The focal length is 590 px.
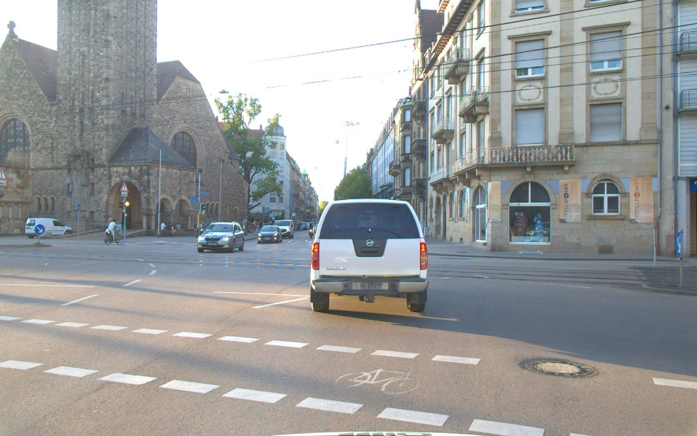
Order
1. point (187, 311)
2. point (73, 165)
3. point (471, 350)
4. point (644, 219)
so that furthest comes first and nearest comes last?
1. point (73, 165)
2. point (644, 219)
3. point (187, 311)
4. point (471, 350)

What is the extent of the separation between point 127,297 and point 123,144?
52734mm

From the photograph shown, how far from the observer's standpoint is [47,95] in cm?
6215

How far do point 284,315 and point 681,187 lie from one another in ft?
89.4

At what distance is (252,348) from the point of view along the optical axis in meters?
7.06

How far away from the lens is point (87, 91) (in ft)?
196

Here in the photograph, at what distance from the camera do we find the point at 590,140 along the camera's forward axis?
104 ft

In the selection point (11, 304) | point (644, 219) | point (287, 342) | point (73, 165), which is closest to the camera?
point (287, 342)

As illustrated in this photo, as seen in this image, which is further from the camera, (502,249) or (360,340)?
(502,249)

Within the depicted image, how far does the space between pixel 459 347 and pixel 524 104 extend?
28.0 m

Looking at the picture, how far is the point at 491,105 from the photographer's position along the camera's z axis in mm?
33417

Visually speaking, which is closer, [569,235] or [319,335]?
[319,335]

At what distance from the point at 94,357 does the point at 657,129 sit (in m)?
30.4

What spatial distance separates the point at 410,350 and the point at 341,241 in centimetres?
203

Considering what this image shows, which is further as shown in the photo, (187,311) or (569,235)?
(569,235)

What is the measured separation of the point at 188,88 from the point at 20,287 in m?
62.7

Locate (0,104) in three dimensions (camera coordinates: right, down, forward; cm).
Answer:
(-3896, -1153, 6457)

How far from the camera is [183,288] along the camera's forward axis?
13.3 metres

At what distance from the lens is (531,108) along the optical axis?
32.7 m

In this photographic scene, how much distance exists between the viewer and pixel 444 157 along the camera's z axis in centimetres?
4812

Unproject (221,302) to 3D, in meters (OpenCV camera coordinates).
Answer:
(-2.50, 1.57, 11.03)

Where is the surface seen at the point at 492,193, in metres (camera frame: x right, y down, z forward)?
(7.86, -1.16, 33.31)

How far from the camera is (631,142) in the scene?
100ft
